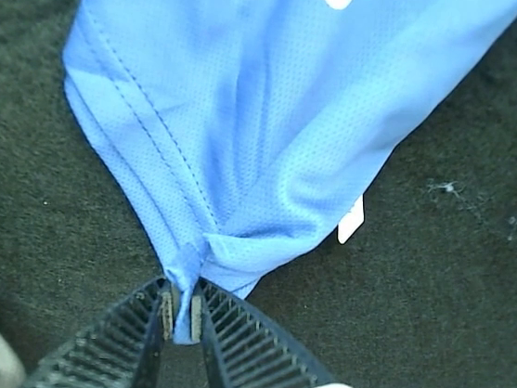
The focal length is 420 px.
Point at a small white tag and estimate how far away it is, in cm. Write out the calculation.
Position in the image: (354, 225)
Opposite edges: (338, 239), (363, 206)
Span in pixels = sqrt((363 - 338)^2 + (239 - 206)^2) = 41 px
Physical span ≈ 1.5 cm
Depth = focal length * physical span / span in pixels = 420 * 1.5 / 41 = 15.4 cm
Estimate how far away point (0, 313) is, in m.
0.19
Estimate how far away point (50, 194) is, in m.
0.18
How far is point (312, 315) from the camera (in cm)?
16.5
